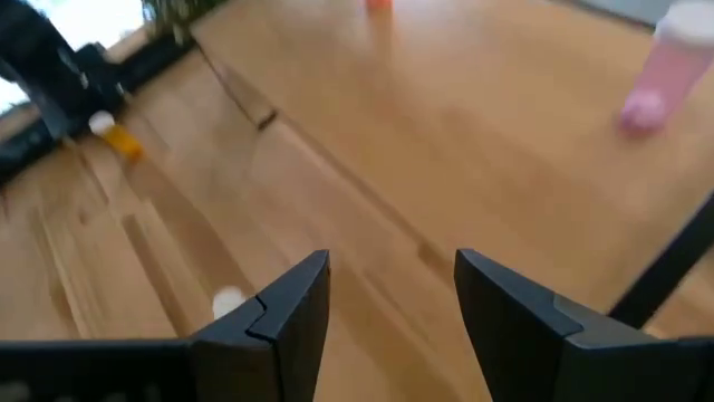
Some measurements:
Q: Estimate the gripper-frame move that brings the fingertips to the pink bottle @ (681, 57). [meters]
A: Move the gripper 0.125 m right, 0.059 m up and 0.069 m forward.
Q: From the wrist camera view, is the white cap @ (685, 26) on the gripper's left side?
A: No
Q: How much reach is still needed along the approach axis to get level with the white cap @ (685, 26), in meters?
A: Still 0.067 m.
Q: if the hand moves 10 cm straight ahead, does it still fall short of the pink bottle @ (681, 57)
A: No
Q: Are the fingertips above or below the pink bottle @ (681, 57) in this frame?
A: In the frame, the fingertips are below the pink bottle @ (681, 57).
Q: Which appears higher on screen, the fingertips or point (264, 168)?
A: Point (264, 168) is higher in the picture.
